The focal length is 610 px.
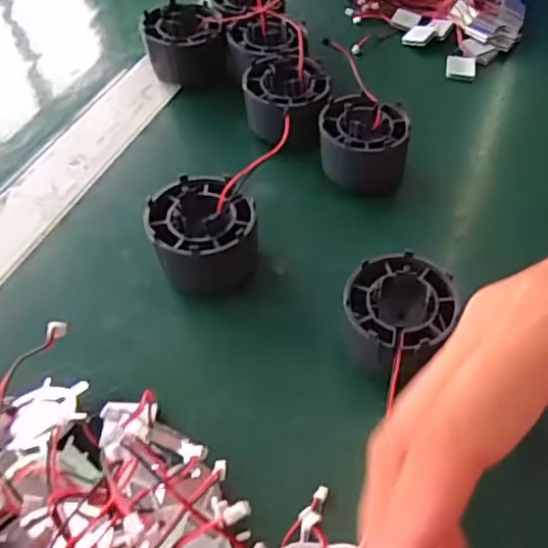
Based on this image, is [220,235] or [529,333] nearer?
[529,333]

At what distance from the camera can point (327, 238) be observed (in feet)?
1.14

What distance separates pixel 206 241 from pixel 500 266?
0.49 m

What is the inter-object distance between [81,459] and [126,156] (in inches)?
7.50

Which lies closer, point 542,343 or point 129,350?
point 542,343

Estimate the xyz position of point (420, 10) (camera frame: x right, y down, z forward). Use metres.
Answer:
(0.120, -0.214, 0.479)

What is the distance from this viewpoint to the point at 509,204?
653 mm

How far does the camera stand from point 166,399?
286 millimetres

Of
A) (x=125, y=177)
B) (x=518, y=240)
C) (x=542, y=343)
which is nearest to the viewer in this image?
(x=542, y=343)

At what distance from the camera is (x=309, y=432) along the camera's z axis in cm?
27.3

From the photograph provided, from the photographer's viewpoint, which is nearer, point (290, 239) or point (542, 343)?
point (542, 343)

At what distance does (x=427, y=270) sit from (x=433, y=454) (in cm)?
16.2

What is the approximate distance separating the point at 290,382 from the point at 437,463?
165 mm

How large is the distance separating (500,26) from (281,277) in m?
0.29

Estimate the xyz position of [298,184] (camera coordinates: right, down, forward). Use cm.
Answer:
(1.7, -5.4, 36.9)

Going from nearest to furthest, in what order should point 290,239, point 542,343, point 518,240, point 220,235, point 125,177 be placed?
point 542,343 → point 220,235 → point 290,239 → point 125,177 → point 518,240

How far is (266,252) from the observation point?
336 mm

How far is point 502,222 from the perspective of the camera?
66.5 centimetres

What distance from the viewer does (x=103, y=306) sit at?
325 mm

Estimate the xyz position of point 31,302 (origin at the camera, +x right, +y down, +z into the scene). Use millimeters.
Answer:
(-116, 14, 330)

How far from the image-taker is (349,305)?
0.880 feet

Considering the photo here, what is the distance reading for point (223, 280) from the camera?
1.060ft

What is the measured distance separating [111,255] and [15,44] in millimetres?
2543
